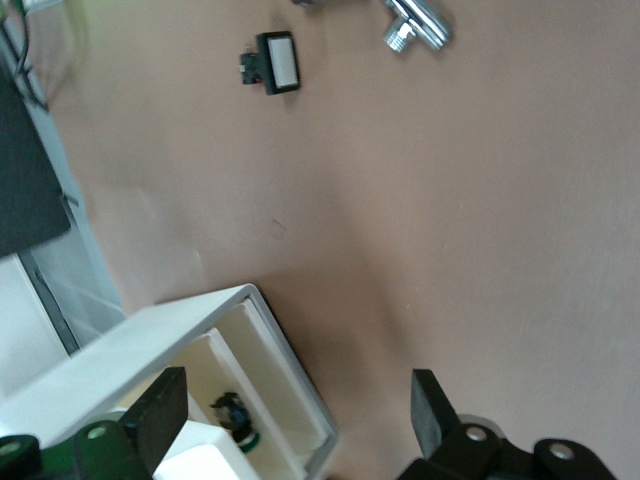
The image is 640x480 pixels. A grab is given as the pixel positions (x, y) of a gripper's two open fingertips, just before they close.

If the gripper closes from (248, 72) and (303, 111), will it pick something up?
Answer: No

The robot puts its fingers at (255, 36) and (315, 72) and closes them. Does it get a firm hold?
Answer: Yes

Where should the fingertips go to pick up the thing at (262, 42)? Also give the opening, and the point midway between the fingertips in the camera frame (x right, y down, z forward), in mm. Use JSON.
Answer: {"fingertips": [[275, 13], [292, 107]], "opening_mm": 79, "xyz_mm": [-35, -166, 352]}

